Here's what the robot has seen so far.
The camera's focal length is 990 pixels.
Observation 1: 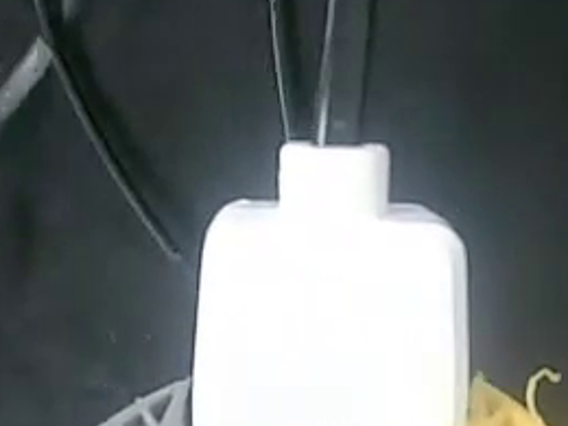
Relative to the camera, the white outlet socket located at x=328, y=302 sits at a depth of 12.1cm.
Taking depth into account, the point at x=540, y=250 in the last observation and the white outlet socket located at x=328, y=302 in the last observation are 12.9cm apart.
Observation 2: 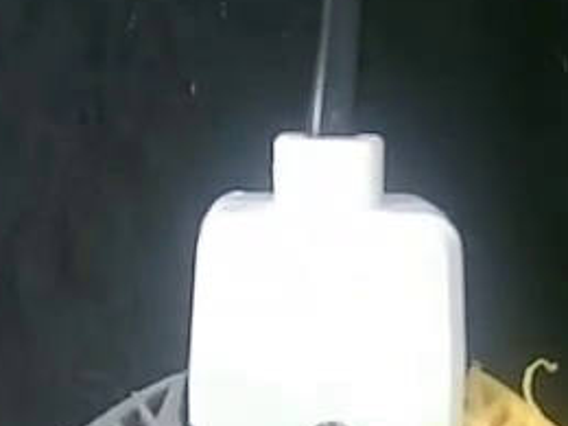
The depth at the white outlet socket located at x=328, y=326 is 11.2cm.
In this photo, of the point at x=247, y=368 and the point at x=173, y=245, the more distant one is the point at x=173, y=245.
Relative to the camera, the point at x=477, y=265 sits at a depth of 14.3cm.
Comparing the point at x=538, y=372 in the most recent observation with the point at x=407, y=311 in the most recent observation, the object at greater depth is the point at x=538, y=372 in the most recent observation.
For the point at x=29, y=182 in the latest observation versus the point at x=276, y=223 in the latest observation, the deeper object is the point at x=29, y=182 in the latest observation.
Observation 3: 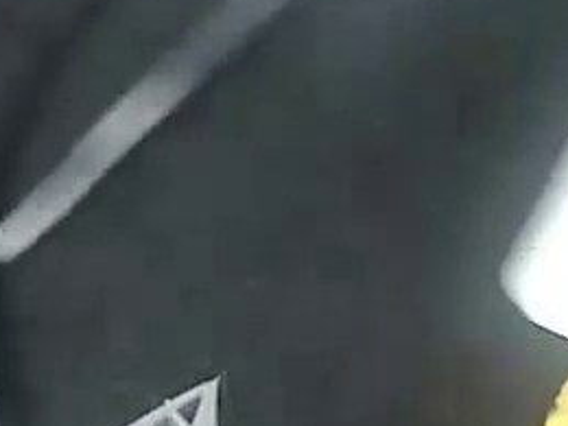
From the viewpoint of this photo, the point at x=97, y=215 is 16.7cm away.
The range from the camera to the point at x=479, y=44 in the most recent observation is 15.7cm.
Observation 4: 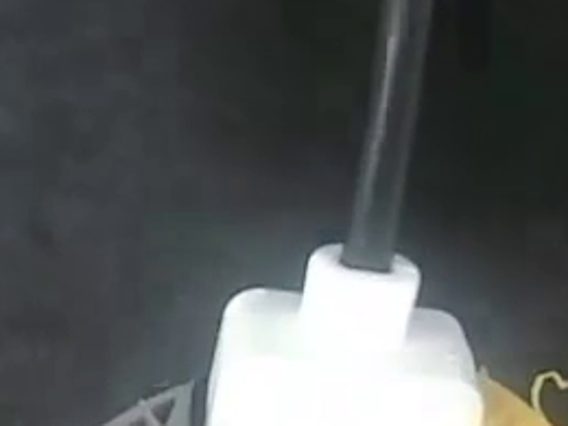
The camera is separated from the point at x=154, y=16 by 10.9cm.
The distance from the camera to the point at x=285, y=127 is 12.1cm.
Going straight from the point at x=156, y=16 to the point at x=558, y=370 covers 8.7cm.
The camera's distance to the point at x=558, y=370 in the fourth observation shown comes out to 15.6cm.
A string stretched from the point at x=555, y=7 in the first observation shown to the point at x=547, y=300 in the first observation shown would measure 6.9cm.
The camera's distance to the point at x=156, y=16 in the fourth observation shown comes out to 10.9cm.
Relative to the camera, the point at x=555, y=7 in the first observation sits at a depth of 22.3cm.
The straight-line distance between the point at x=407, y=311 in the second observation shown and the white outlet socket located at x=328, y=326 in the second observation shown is 0.9cm.
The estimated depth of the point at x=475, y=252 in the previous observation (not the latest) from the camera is 16.5cm.
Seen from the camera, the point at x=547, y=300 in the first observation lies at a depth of 23.9cm.
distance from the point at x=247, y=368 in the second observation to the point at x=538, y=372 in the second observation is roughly 5.1cm
